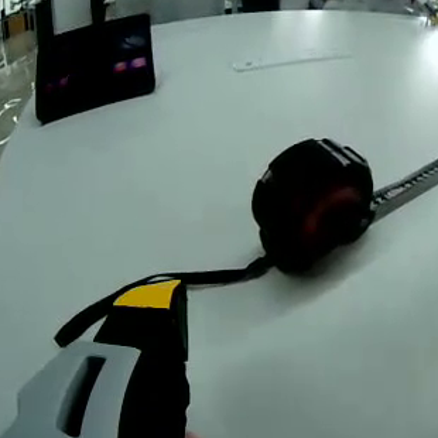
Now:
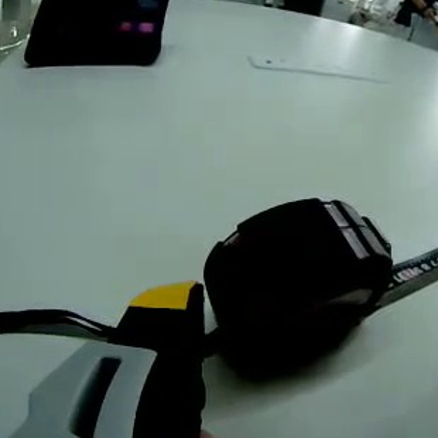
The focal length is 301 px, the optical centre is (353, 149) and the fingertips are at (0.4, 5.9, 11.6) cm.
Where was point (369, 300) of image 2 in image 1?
[362, 201]
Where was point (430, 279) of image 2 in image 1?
[413, 194]
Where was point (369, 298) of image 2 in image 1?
[361, 199]
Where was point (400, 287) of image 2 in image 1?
[389, 202]
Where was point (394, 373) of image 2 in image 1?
[397, 268]
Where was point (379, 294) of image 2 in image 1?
[368, 199]
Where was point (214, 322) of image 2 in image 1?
[261, 250]
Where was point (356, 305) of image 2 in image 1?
[353, 203]
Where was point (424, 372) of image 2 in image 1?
[420, 263]
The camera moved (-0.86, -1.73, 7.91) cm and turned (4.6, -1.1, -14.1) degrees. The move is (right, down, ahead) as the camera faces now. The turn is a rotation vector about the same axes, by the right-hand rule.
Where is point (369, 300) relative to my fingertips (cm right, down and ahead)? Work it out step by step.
In image 1: (362, 201)
Lens distortion: too large to triangulate
Estimated depth ≈ 12.8 cm
Right of the camera ≈ 0.7 cm
Down from the camera ≈ 7.1 cm
Offset = (right, down, depth) - fingertips = (0.7, 7.1, 12.8) - (0.4, 5.9, 11.6) = (0.3, 1.2, 1.2) cm
Between the fingers? maybe
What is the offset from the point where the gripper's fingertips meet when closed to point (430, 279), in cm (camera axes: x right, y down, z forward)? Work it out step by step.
In image 1: (413, 194)
Lens distortion: too large to triangulate
Estimated depth ≈ 21.4 cm
Right of the camera ≈ 6.0 cm
Down from the camera ≈ 10.1 cm
Offset = (right, down, depth) - fingertips = (6.0, 10.1, 21.4) - (0.4, 5.9, 11.6) = (5.6, 4.2, 9.8) cm
Between the fingers? no
